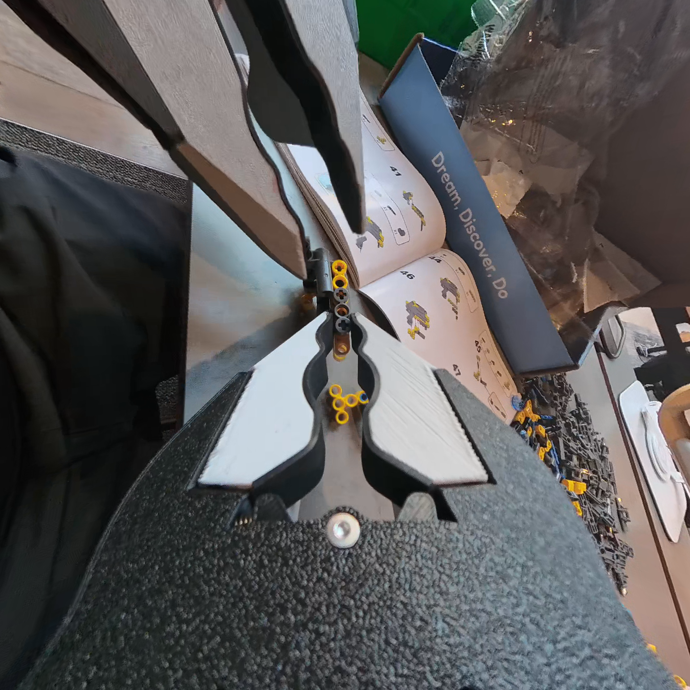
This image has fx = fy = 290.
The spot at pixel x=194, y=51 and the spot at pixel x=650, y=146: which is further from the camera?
The spot at pixel x=650, y=146
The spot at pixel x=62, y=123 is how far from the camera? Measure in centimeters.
73.0cm
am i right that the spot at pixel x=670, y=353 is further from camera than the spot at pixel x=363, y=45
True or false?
True
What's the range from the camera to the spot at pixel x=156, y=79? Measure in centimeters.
7.3cm
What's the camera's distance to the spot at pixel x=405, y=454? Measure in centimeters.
6.9cm
